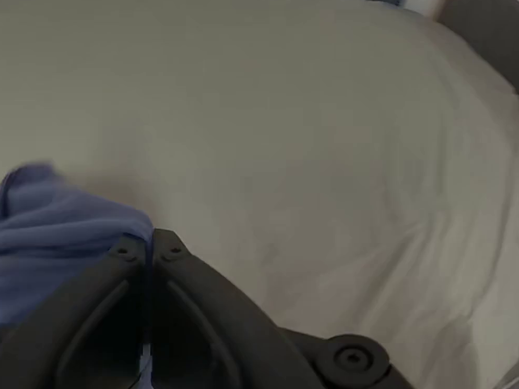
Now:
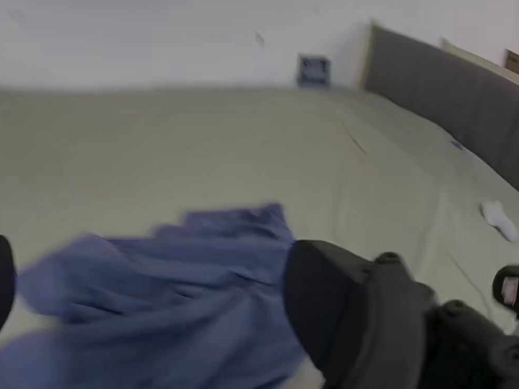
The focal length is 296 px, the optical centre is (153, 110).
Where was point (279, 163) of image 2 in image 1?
[380, 97]
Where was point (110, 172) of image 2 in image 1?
[181, 87]
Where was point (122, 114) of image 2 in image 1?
[183, 7]
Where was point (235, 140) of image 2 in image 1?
[327, 57]
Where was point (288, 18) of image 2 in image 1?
out of view
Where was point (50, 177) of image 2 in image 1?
[97, 91]
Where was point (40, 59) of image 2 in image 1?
out of view
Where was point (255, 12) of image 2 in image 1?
out of view
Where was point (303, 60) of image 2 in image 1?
out of view
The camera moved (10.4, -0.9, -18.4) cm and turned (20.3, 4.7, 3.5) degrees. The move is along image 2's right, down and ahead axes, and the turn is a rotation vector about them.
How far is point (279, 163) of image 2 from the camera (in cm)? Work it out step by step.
In image 1: (380, 97)
Lens distortion: too large to triangulate
Estimated depth ≈ 68.1 cm
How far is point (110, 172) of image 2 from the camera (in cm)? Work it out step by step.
In image 1: (181, 87)
Lens distortion: small
With the camera's turn undone = (181, 87) rotated by (-20.3, -4.7, -3.5) degrees = (159, 193)
Parallax in x = 159 - 110 = 49 px
Pixels from centre = 159 - 153 = 6 px
Depth = (focal length * move right - pixels from centre * move ahead) / parallax = (296 * 10.4 - 6 * (-18.4)) / 49 = (3078.4 - (-110.4)) / 49 = 3188.8 / 49 = 65.1 cm
